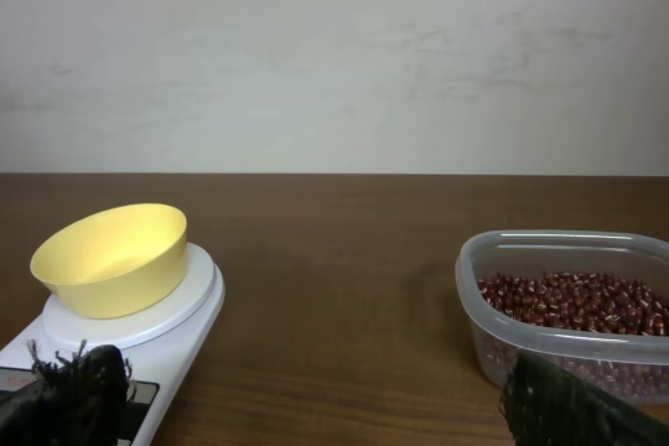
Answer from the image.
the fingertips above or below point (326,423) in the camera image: above
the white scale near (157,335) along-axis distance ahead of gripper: 16.9 cm
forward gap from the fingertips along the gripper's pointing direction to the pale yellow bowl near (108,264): 24.7 cm
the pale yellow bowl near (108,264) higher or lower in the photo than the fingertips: higher
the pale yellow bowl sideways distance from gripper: left: 19.8 cm
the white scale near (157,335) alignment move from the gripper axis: left: 12.5 cm / down: 13.4 cm
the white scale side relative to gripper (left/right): left
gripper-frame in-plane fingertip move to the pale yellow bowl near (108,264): left: 19.8 cm / down: 11.8 cm
